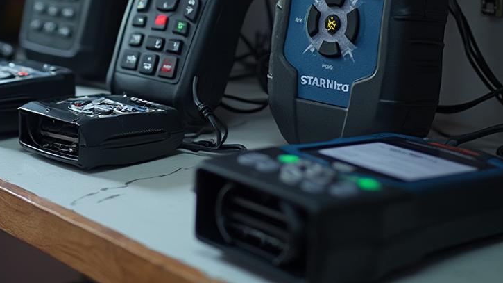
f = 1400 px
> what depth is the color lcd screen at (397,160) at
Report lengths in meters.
0.606m.
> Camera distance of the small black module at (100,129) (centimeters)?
It's roughly 69.1cm from the lens.
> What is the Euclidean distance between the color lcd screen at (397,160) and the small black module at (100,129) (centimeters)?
Approximately 15.7cm.
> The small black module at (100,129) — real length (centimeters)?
Approximately 8.3cm.
